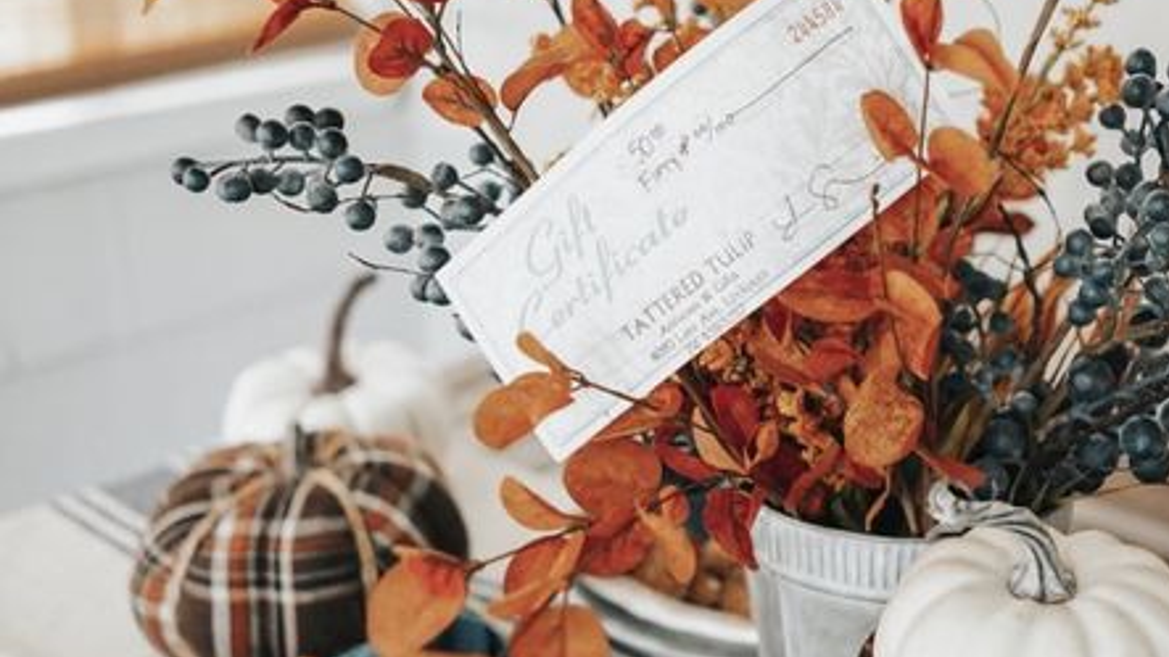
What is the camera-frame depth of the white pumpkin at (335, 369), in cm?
120.7
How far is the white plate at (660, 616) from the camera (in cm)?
97.1
